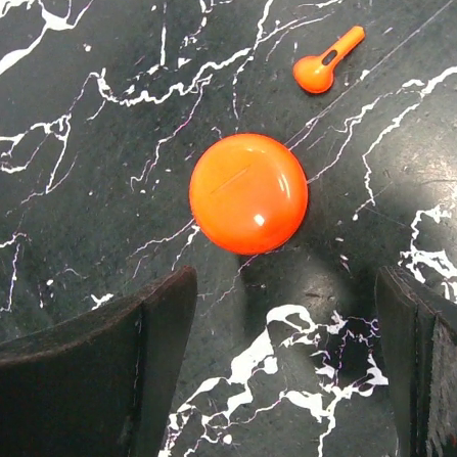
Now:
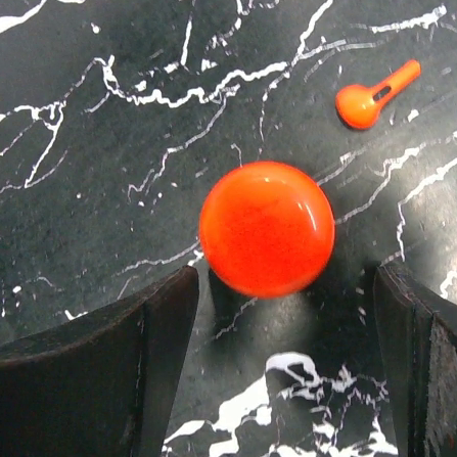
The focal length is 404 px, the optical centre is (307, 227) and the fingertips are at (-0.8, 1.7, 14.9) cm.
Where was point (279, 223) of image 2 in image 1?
[253, 185]
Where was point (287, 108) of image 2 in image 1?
[255, 87]
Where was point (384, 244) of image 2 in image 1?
[356, 194]
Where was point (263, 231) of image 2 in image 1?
[240, 195]
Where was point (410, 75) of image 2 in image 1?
[355, 38]
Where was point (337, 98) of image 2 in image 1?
[294, 70]
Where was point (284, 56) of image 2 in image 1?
[247, 43]
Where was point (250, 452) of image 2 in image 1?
[263, 400]
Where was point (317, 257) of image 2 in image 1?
[292, 211]
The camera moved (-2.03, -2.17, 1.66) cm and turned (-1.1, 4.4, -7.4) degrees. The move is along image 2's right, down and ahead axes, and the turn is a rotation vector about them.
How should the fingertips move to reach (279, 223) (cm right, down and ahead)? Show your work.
Match in image 1: (253, 185)
Lens distortion: small
With the camera's turn undone = (253, 185) rotated by (1.1, -4.4, 7.4) degrees = (227, 168)
Parallax in y = 168 - 223 = -55 px
Pixels from centre = 168 - 227 = -59 px
Depth = (focal length × move down - pixels from centre × move ahead) / parallax = (404 × (-2.17) - (-59) × 1.66) / (-55) = (-876.68 - (-97.94)) / (-55) = -778.74 / (-55) = 14.2 cm
Right of the camera = (x - centre x) × depth / focal length = (279 - 307) × 14.2 / 404 = -1.0 cm
Down from the camera = (y - centre y) × depth / focal length = (223 - 227) × 14.2 / 404 = -0.1 cm
From the fingertips = (right, down, depth) - fingertips = (-1.0, -0.1, 14.2) - (-0.8, 1.7, 14.9) = (-0.2, -1.8, -0.7) cm
Between the fingers? maybe
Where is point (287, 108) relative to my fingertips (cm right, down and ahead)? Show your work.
Match in image 1: (255, 87)
Lens distortion: small
With the camera's turn undone = (255, 87) rotated by (1.1, -4.4, 7.4) degrees = (242, 69)
Parallax in x = 242 - 287 = -45 px
Pixels from centre = 242 - 307 = -65 px
Depth = (focal length × move right - pixels from centre × move ahead) / parallax = (404 × (-2.03) - (-65) × 1.66) / (-45) = (-820.12 - (-107.9)) / (-45) = -712.22 / (-45) = 15.8 cm
Right of the camera = (x - centre x) × depth / focal length = (287 - 307) × 15.8 / 404 = -0.8 cm
Down from the camera = (y - centre y) × depth / focal length = (108 - 227) × 15.8 / 404 = -4.7 cm
From the fingertips = (right, down, depth) - fingertips = (-0.8, -4.7, 15.8) - (-0.8, 1.7, 14.9) = (0.0, -6.4, 0.9) cm
Between the fingers? no
